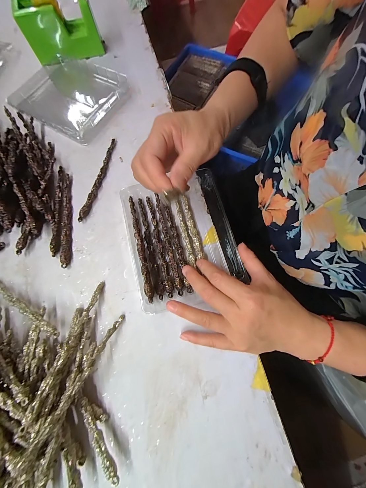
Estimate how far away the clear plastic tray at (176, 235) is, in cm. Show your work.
Endpoints: (133, 185), (163, 311)
Physical size ≈ 18.3 cm
Apparent size = √((163 − 133)² + (311 − 185)²) = 130 px
Focal length ≈ 190 px
Depth = focal length × physical size / apparent size = 190 × 18.3 / 130 = 26.7 cm
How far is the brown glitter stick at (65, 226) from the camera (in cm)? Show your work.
Endpoints: (66, 173), (65, 268)
Physical size ≈ 14.4 cm
Apparent size = √((66 − 65)² + (268 − 173)²) = 95 px
Depth = focal length × physical size / apparent size = 190 × 14.4 / 95 = 28.8 cm
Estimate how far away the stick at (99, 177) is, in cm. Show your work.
Endpoints: (116, 141), (80, 222)
Physical size ≈ 14.2 cm
Apparent size = √((116 − 80)² + (222 − 141)²) = 89 px
Depth = focal length × physical size / apparent size = 190 × 14.2 / 89 = 30.3 cm
